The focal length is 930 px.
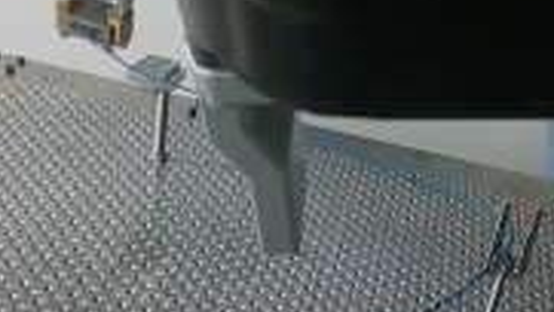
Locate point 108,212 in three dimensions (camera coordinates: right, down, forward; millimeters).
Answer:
(-154, 53, 883)

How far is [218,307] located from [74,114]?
356mm

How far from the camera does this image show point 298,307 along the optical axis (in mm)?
794

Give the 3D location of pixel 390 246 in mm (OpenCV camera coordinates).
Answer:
(110, 88, 901)

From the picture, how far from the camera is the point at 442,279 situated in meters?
0.86

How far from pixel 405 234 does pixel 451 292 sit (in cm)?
9.8

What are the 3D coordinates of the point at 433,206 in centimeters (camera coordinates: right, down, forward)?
(16.6, 5.4, 98.2)

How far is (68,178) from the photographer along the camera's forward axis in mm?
928

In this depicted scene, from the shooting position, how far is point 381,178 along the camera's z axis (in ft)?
3.35

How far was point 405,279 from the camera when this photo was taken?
85.1cm

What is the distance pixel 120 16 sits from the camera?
82.3cm

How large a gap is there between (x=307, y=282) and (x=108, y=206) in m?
0.20

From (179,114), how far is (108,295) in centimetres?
34.7

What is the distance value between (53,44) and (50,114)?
2.069 feet

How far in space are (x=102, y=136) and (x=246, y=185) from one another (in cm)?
16.6

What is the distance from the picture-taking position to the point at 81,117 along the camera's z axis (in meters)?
1.04

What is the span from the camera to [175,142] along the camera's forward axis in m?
1.02

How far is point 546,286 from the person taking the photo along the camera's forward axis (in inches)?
34.48
